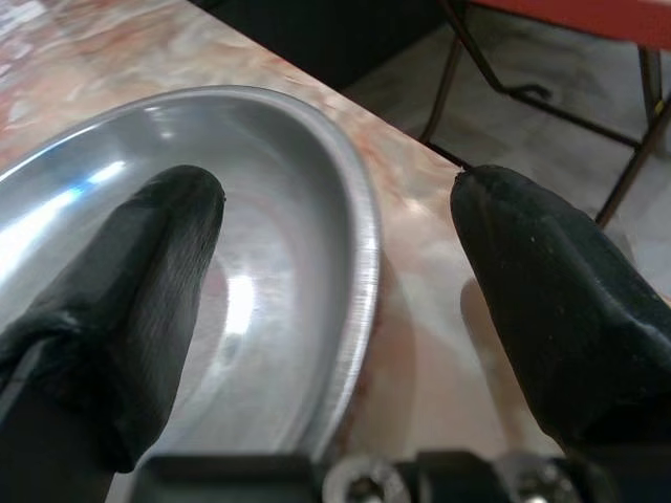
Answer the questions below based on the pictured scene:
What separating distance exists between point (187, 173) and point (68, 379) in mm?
46

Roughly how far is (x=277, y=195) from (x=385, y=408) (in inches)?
3.37

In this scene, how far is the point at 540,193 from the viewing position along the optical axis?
2.93 inches

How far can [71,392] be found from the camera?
0.061m

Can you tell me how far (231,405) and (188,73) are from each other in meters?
0.232

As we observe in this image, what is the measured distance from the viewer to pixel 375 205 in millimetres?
117

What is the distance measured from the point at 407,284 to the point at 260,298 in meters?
0.047

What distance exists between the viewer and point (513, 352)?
76mm

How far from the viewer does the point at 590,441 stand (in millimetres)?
62

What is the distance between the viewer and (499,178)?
0.082 meters

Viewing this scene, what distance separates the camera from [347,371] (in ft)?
0.308

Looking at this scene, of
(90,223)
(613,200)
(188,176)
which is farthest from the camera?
(613,200)

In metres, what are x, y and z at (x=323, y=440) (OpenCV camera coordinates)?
(-0.002, 0.040, 0.087)

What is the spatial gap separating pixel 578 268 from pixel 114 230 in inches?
2.73

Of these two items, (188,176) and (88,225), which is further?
(88,225)

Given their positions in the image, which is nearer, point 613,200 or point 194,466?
point 194,466

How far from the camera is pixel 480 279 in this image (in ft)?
0.282

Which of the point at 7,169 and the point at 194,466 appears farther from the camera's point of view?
the point at 7,169

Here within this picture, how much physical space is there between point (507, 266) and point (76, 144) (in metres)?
0.188

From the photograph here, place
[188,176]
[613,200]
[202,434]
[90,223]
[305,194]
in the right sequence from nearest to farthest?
[188,176] → [202,434] → [305,194] → [90,223] → [613,200]

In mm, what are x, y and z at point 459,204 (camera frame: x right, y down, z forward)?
(27, -9, 92)

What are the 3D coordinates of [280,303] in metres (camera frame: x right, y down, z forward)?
(-0.017, 0.018, 0.132)

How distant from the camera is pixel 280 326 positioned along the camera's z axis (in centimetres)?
12.7
